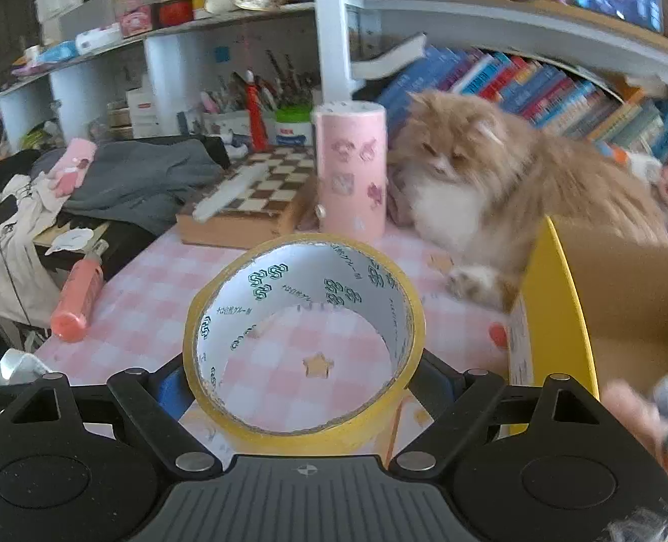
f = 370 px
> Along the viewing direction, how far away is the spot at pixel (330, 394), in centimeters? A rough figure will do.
Its depth is about 29 centimeters.
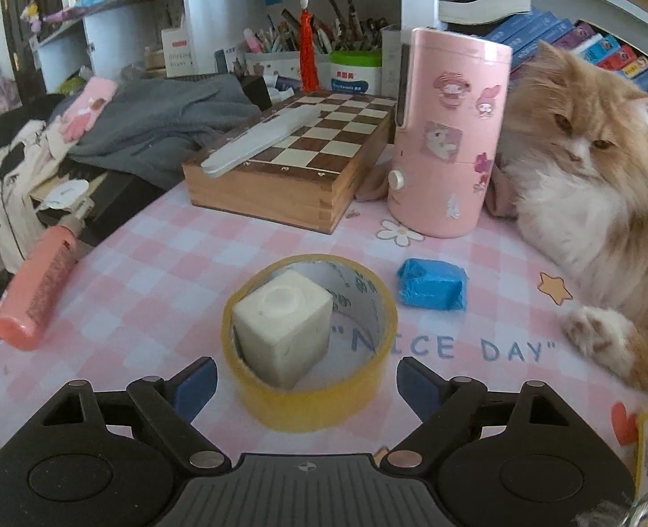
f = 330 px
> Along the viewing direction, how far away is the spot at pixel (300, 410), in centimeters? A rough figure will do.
Its depth is about 14 centimeters.
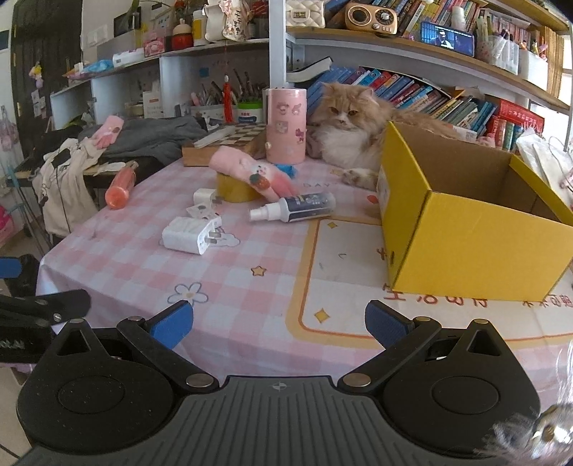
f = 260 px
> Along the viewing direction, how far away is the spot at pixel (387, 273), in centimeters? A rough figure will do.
Its depth is about 27 centimeters.
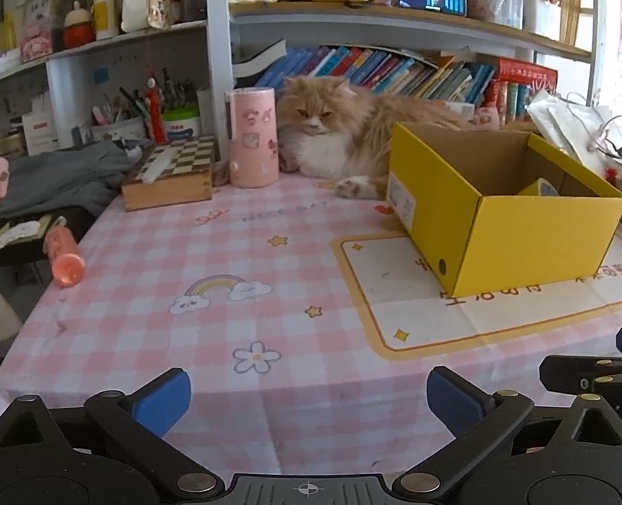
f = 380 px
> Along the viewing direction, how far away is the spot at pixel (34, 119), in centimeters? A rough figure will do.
Its depth is about 74 centimeters.
